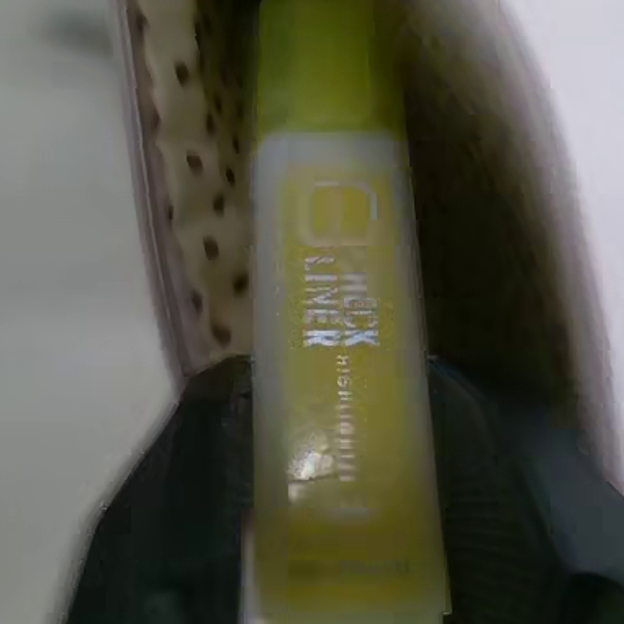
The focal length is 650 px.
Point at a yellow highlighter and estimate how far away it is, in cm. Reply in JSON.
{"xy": [351, 590], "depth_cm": 7.9}
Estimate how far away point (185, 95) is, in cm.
11.1
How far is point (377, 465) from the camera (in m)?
0.082
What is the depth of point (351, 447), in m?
0.083
